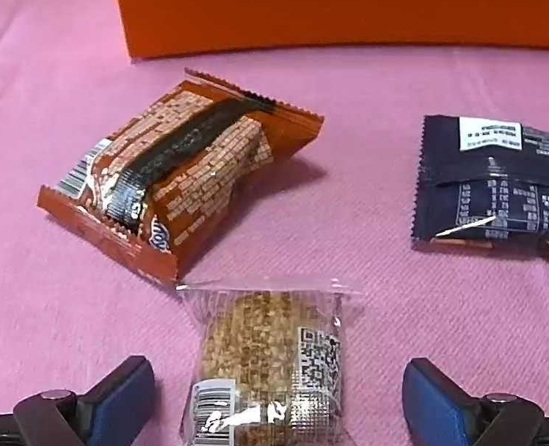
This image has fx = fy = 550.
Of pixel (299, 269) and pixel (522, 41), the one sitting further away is pixel (522, 41).
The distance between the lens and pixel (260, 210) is 7.8 inches.
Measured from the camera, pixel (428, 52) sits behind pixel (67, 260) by 3.0 inches.
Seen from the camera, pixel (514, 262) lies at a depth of 7.2 inches.
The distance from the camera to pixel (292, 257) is 7.3 inches.
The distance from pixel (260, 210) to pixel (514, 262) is 3.7 inches.
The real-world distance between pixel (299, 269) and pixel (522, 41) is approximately 7.4 inches.
